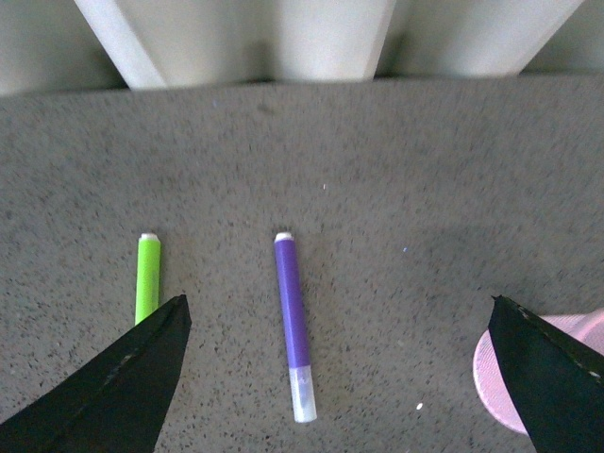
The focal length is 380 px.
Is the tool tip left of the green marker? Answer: Nope
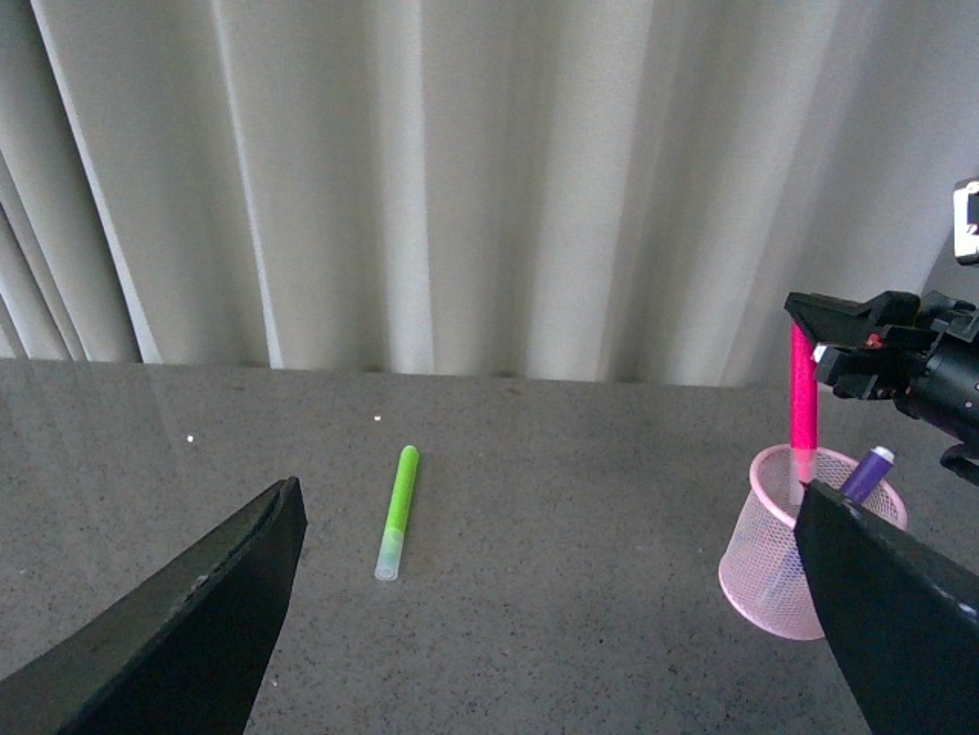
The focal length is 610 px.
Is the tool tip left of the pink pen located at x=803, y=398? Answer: Yep
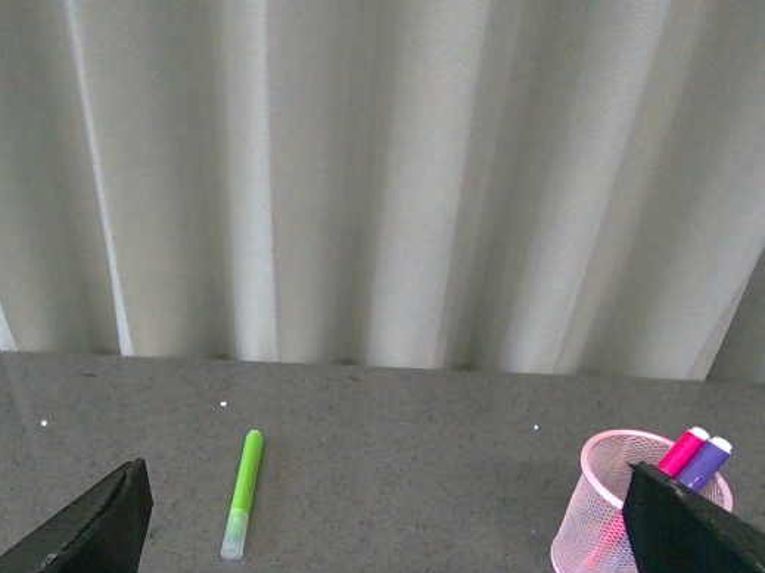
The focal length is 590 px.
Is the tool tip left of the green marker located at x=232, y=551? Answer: Nope
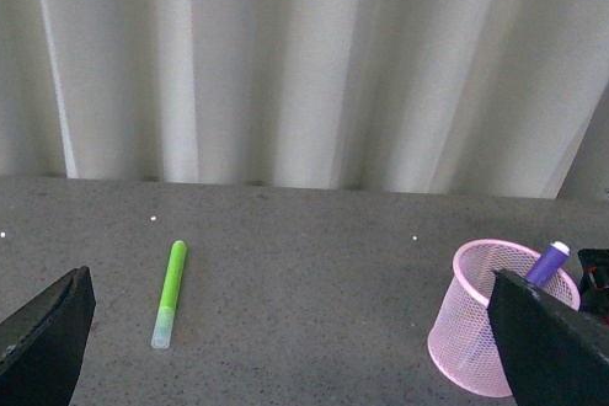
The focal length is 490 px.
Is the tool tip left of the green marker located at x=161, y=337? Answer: Nope
